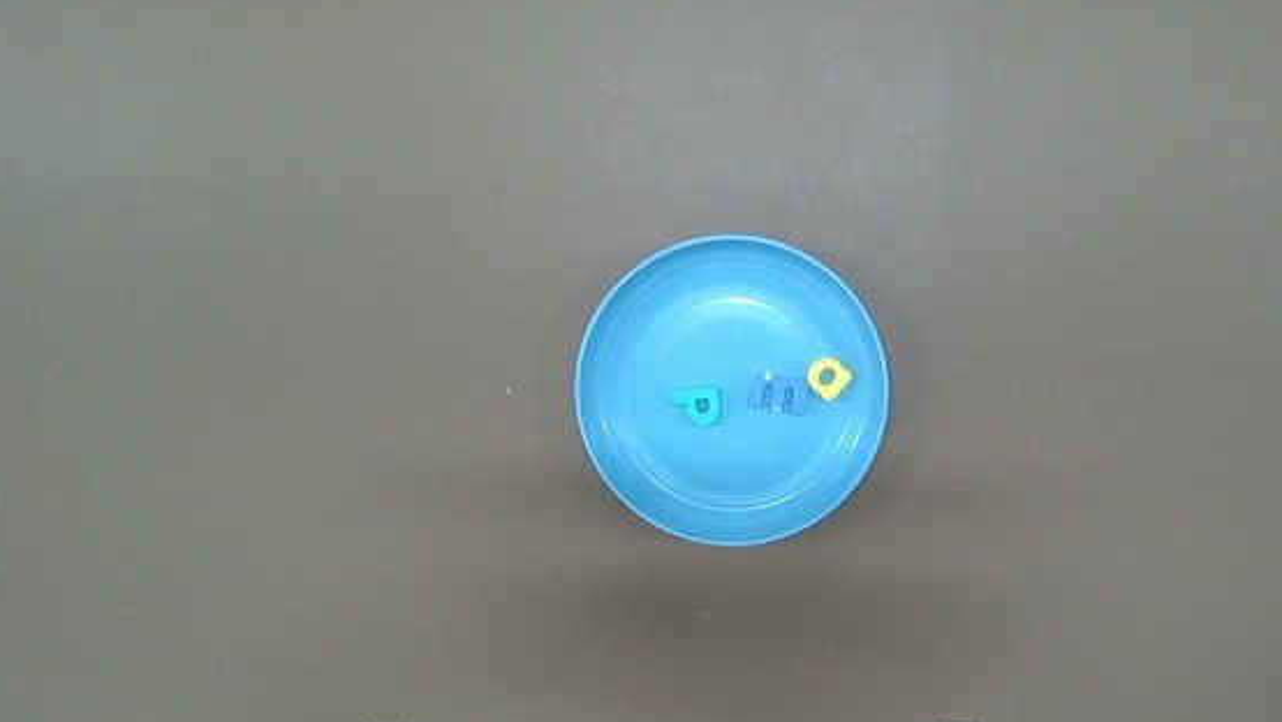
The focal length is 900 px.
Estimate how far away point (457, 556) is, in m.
0.612
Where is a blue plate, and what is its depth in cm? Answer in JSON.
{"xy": [730, 494], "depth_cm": 58.8}
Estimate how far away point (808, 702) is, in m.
0.617
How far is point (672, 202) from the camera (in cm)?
57.4
